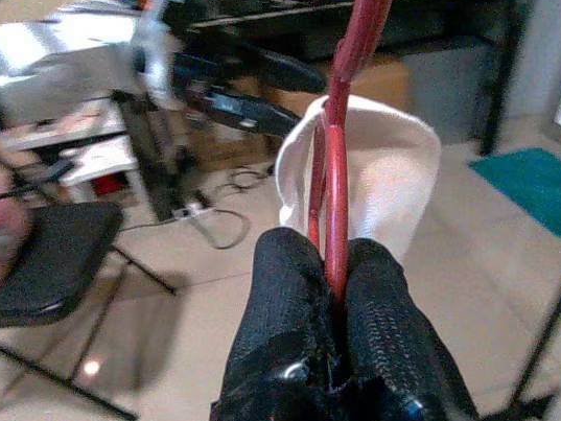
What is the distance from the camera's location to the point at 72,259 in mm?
913

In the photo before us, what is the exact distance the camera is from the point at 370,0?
0.07 meters

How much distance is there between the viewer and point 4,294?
0.88 m

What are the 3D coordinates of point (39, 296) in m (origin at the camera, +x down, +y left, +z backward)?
(0.174, 0.490, -0.867)

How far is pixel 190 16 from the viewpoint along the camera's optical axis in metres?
0.28

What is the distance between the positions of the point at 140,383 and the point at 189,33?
103.4 cm

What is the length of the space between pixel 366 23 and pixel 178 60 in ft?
0.81

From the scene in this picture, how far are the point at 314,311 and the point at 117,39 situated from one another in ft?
0.96

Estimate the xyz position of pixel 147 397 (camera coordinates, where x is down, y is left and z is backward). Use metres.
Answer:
(0.470, 0.334, -1.066)

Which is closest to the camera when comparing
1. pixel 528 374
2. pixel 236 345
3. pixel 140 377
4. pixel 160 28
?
pixel 236 345

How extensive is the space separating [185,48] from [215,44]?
0.02 metres

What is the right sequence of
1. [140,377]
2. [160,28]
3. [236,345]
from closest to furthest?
[236,345] → [160,28] → [140,377]

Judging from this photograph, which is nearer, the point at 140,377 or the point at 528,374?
the point at 528,374

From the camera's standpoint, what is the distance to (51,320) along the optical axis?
2.836 ft

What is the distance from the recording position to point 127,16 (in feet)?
1.00

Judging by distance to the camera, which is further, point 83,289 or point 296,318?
point 83,289

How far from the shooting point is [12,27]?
302mm

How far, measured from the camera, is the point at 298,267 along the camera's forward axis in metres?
0.07

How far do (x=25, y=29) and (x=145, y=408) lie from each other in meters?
0.98

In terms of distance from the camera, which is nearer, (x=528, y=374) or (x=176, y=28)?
(x=176, y=28)

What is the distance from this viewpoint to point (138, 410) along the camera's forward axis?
1047 mm

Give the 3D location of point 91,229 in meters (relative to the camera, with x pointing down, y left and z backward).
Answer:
(0.042, 0.425, -0.961)

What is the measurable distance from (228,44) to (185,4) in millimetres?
40
